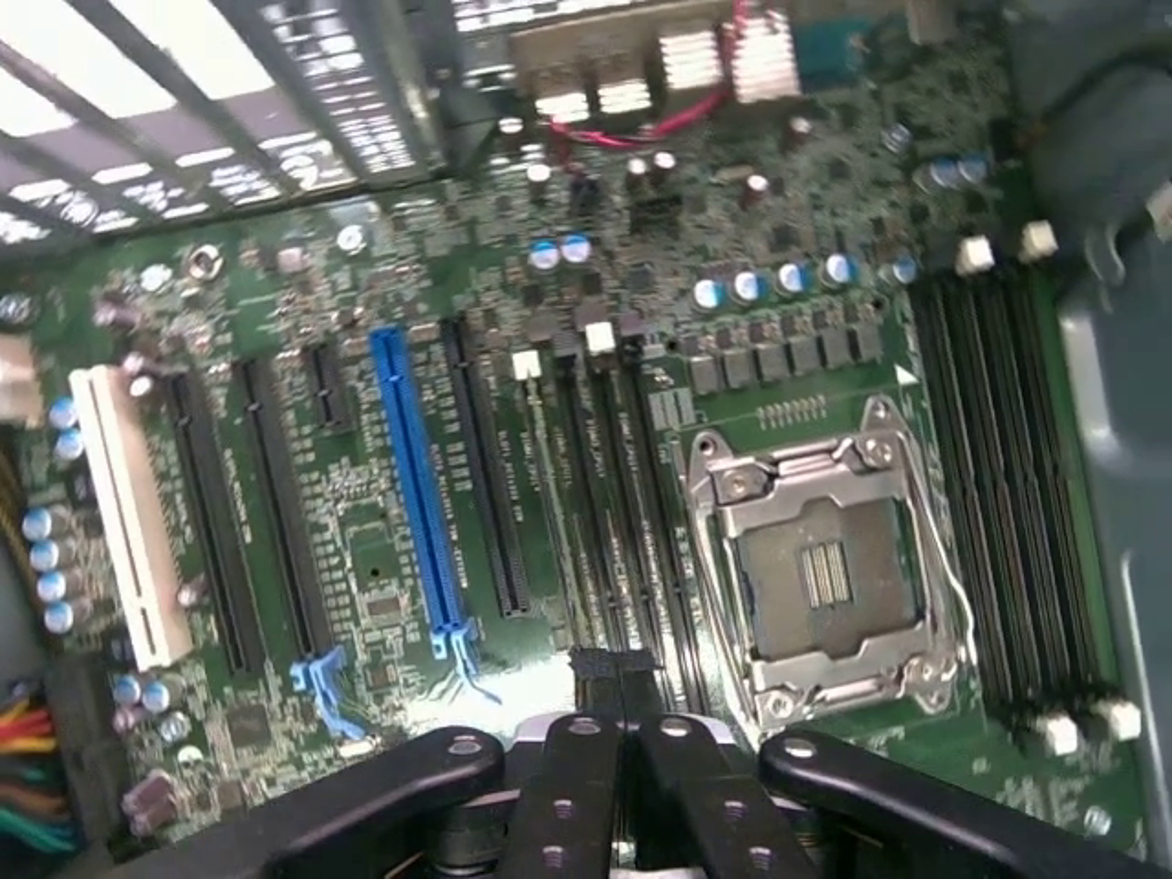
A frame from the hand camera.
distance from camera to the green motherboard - 211 millimetres.
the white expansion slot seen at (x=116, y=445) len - 86 millimetres.
